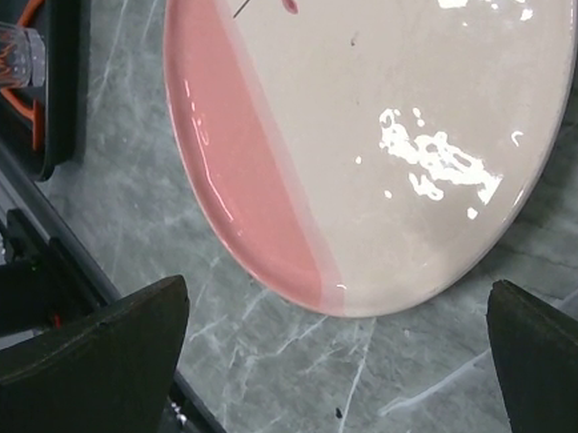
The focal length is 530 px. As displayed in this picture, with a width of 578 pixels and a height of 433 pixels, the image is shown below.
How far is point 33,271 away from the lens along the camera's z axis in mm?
482

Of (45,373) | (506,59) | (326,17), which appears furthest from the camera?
(326,17)

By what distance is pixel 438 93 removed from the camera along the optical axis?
0.173 metres

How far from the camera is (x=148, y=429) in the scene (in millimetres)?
126

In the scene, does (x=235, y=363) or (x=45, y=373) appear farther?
(x=235, y=363)

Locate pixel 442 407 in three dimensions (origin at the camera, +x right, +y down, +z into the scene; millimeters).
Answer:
(60, 74, 197)

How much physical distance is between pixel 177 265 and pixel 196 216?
0.043 metres

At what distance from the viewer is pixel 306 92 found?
8.58 inches

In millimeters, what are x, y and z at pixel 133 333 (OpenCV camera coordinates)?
(-33, 26, 118)

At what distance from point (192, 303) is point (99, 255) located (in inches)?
5.28

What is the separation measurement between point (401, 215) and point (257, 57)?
10.1 cm

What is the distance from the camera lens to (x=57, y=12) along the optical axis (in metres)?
0.375

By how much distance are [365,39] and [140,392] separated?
14.0 centimetres

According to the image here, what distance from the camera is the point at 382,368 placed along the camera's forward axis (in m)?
0.218

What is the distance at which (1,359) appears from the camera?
9.4cm

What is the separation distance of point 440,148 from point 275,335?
5.57 inches

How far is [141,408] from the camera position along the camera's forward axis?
0.122 meters

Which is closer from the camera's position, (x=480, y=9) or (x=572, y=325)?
(x=572, y=325)

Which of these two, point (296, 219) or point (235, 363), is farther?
point (235, 363)

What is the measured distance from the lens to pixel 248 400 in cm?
30.0

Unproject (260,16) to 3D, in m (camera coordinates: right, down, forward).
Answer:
(-0.012, -0.087, 0.233)

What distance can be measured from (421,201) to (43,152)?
13.86 inches

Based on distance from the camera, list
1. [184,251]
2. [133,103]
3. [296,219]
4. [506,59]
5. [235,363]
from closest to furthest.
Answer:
[506,59], [296,219], [235,363], [184,251], [133,103]
